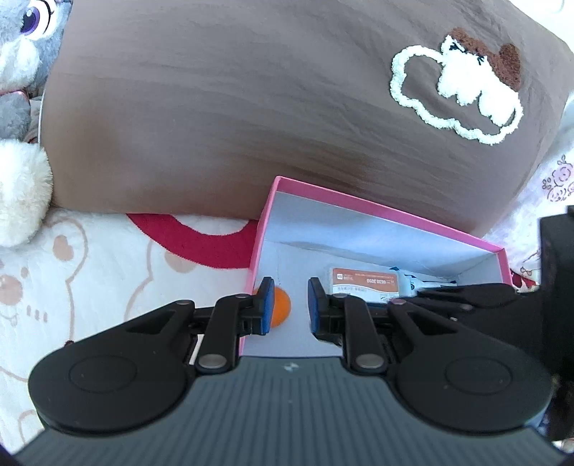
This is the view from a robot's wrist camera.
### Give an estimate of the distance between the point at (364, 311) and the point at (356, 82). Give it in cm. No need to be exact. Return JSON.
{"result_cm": 18}

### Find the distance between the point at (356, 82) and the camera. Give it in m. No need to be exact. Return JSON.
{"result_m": 0.19}

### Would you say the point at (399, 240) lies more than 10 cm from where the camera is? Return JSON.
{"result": true}

